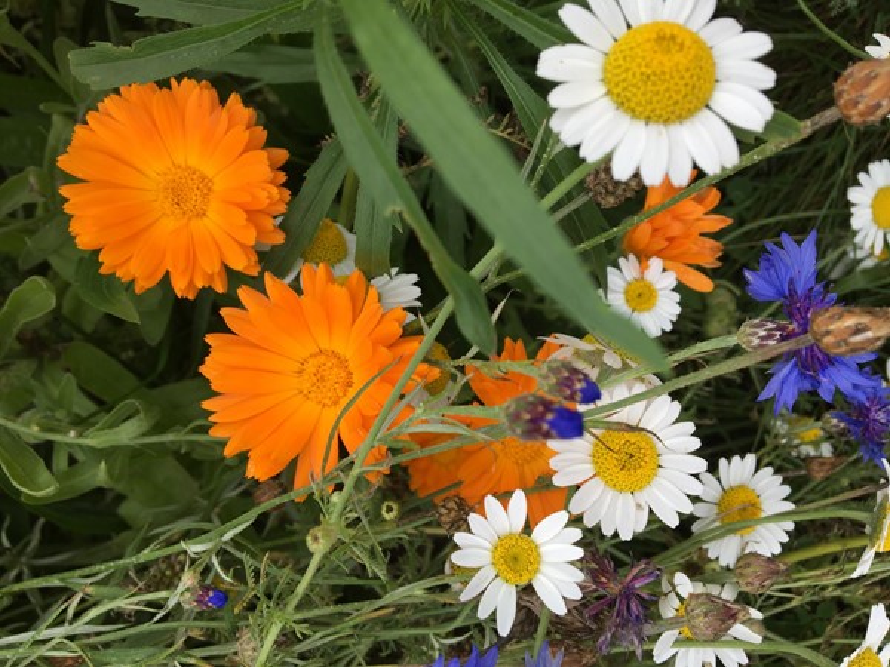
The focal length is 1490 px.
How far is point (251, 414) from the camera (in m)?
0.332
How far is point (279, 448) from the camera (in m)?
0.332
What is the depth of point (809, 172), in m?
0.464
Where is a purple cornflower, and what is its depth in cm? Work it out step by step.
Location: (798, 309)
Edges: (782, 234), (828, 402)
Apparent span = √((828 − 782)² + (402 − 234)²) = 174 px
True span ≈ 3.7 cm
Depth = focal length × true span / apparent span = 1490 × 3.7 / 174 = 31.7 cm
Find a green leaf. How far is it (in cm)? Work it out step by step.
Location: (395, 190)
Edges: (321, 15), (493, 350)
Apparent span = √((493 − 321)² + (350 − 15)²) = 377 px
True span ≈ 6.7 cm
Depth = focal length × true span / apparent span = 1490 × 6.7 / 377 = 26.5 cm
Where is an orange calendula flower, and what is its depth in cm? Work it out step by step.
Location: (174, 186)
Edges: (70, 147), (284, 236)
Apparent span = √((284 − 70)² + (236 − 147)²) = 232 px
True span ≈ 5.3 cm
Depth = focal length × true span / apparent span = 1490 × 5.3 / 232 = 34.0 cm
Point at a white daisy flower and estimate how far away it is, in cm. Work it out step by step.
Location: (631, 464)
Edges: (568, 510), (690, 423)
Apparent span = √((690 − 568)² + (510 − 423)²) = 150 px
True span ≈ 3.3 cm
Depth = focal length × true span / apparent span = 1490 × 3.3 / 150 = 32.8 cm
